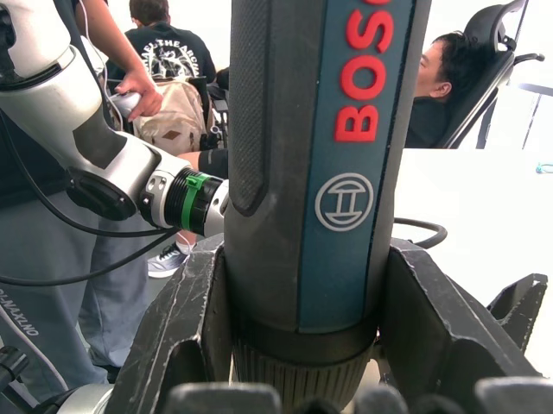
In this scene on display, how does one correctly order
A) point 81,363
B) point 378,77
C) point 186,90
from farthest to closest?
point 186,90
point 81,363
point 378,77

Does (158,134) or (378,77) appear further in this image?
(158,134)

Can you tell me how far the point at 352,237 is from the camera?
0.065 meters

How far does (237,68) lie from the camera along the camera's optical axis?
0.061 m

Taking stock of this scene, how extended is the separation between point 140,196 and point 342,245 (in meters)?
0.264

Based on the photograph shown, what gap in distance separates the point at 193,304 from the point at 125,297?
909mm

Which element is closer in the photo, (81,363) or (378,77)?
(378,77)

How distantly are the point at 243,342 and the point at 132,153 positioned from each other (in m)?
0.256

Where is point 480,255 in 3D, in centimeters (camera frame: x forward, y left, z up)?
(35.3, -20.6, -4.9)

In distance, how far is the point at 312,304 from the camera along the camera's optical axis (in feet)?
0.225

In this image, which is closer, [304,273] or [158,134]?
[304,273]

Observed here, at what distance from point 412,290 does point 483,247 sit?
1.170ft

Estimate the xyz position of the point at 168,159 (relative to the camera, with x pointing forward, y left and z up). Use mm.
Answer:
(302, 102, 44)

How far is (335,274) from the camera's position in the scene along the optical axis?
6.7 cm

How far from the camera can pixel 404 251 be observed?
0.075 m

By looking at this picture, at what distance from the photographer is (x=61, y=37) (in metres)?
0.237

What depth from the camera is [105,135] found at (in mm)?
282

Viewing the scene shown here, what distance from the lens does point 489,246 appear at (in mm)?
368

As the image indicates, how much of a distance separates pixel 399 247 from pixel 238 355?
47 millimetres

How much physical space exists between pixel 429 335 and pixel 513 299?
71 mm

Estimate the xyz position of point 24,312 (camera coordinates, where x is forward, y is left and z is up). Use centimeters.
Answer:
(59.3, 45.7, -18.4)

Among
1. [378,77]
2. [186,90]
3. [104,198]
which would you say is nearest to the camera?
[378,77]

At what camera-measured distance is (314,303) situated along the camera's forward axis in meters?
0.068
